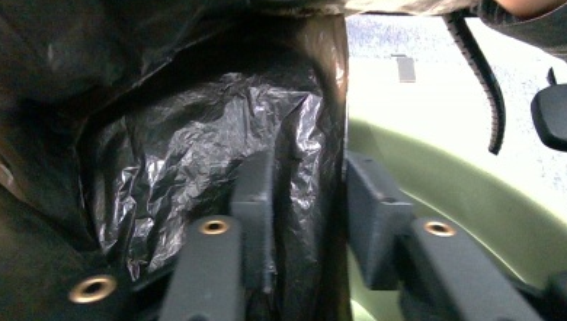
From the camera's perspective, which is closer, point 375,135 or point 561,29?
point 375,135

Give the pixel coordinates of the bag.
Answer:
(191, 127)

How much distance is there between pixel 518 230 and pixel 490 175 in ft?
0.066

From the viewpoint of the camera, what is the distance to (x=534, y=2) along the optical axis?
13.1 centimetres

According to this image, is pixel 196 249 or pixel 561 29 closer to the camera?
pixel 196 249

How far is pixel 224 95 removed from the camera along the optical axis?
0.104 metres

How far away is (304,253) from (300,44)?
0.067 meters

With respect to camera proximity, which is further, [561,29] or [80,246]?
[561,29]

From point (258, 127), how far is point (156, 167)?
0.035 m

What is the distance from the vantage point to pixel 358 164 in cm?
8.7

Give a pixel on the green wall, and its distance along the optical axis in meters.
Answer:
(467,192), 0.108 meters

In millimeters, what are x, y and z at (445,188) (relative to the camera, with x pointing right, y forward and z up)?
(58, 114, -10)

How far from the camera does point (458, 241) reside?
6.2 centimetres

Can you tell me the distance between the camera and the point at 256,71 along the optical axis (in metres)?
0.105

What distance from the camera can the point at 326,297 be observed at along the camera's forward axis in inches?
3.53

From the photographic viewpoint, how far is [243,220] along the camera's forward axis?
72 mm

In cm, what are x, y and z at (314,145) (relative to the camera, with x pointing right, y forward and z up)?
(0.9, 9.4, 0.4)

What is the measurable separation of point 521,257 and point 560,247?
14mm

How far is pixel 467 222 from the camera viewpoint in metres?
0.115
